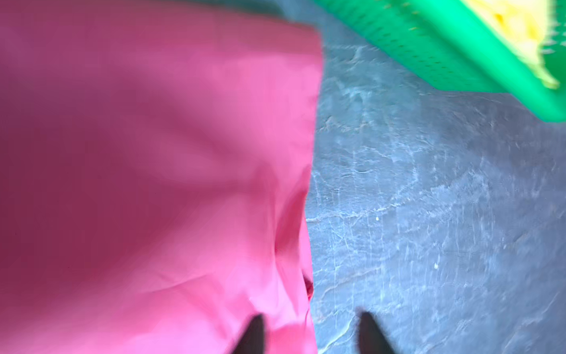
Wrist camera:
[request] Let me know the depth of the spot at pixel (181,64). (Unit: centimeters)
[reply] Approximately 12 cm
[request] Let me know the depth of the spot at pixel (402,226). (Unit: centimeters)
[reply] Approximately 23 cm
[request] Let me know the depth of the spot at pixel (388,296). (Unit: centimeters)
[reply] Approximately 23 cm
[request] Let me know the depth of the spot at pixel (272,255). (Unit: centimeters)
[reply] Approximately 14 cm
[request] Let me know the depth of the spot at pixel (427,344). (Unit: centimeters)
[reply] Approximately 26 cm
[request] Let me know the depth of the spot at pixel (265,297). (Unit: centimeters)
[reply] Approximately 14 cm
